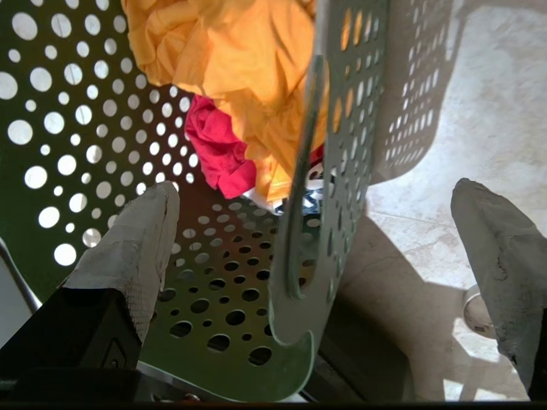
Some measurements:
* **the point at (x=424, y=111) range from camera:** 0.43 meters
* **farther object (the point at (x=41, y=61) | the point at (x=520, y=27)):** the point at (x=520, y=27)
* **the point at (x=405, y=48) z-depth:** 0.41 meters
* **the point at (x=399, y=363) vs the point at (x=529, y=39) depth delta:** 0.18 meters
